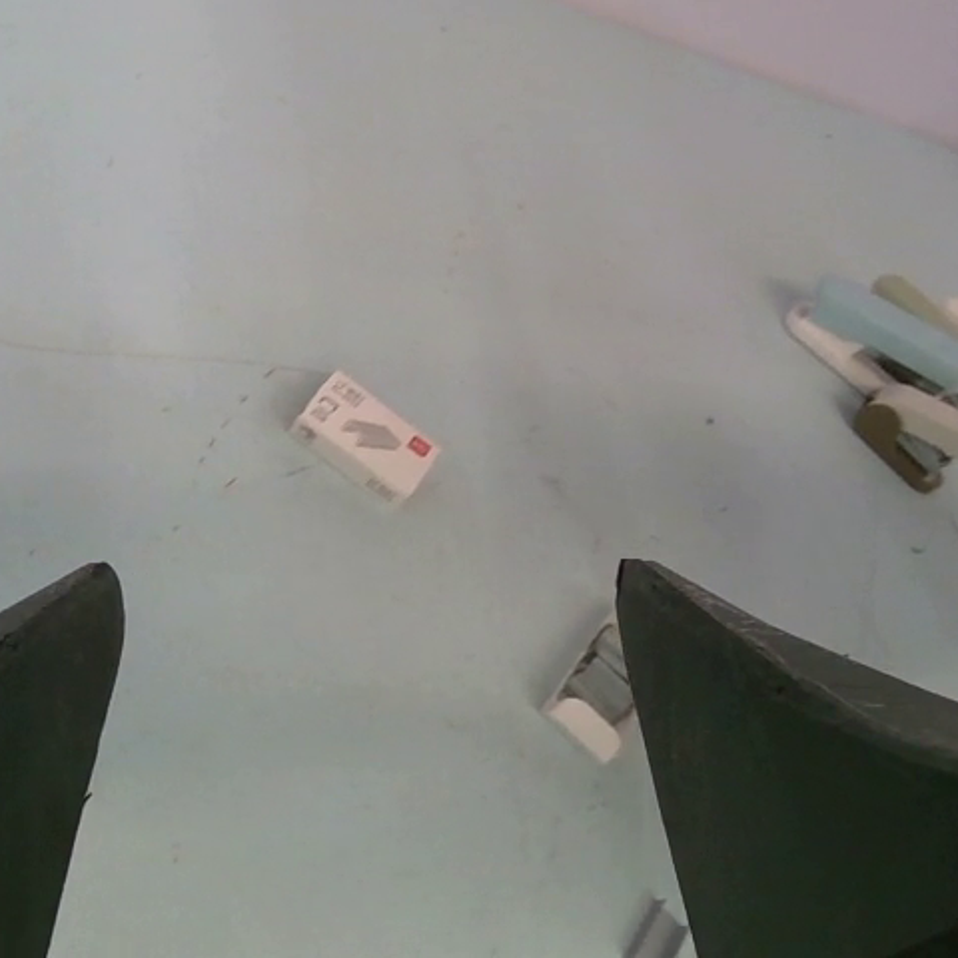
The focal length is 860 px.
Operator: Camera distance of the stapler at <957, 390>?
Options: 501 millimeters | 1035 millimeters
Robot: 501 millimeters
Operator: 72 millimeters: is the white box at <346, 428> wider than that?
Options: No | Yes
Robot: No
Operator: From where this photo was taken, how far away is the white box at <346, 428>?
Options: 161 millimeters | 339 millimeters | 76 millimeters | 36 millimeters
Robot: 339 millimeters
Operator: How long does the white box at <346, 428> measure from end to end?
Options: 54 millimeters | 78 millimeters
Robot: 54 millimeters
